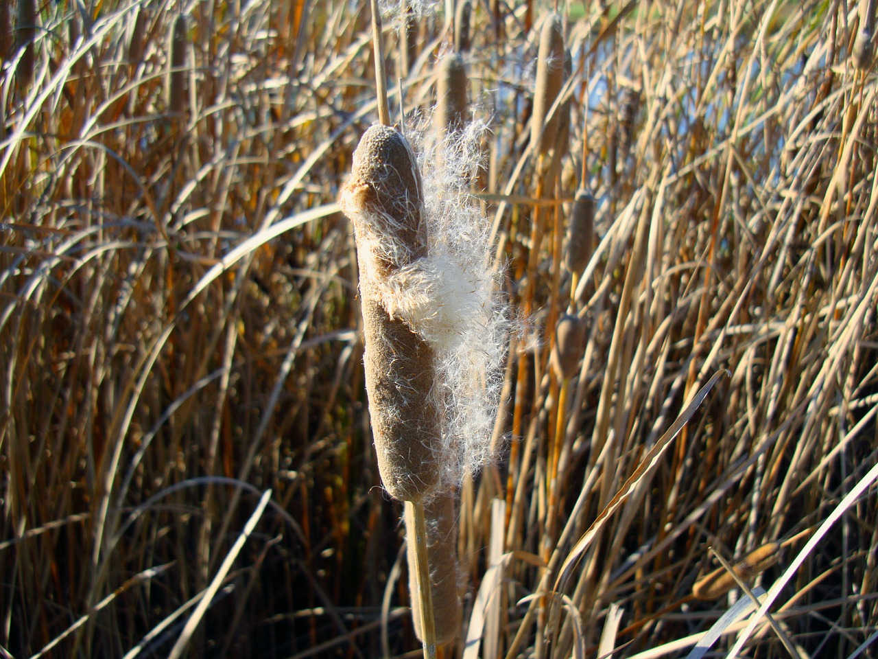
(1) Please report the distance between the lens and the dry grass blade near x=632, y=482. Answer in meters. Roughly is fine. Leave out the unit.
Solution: 0.36
